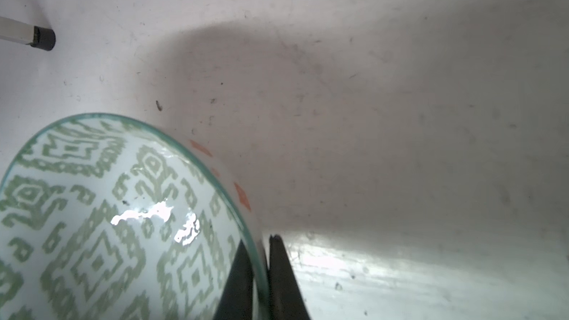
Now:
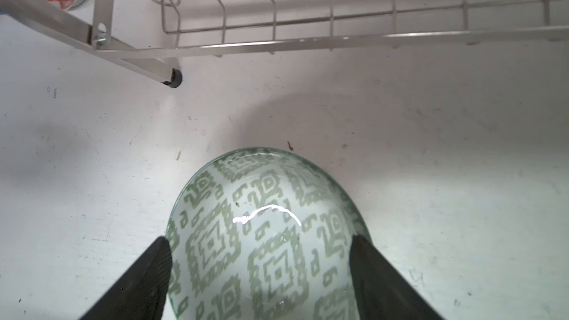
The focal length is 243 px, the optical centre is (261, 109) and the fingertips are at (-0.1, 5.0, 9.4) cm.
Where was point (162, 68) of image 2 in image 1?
[23, 28]
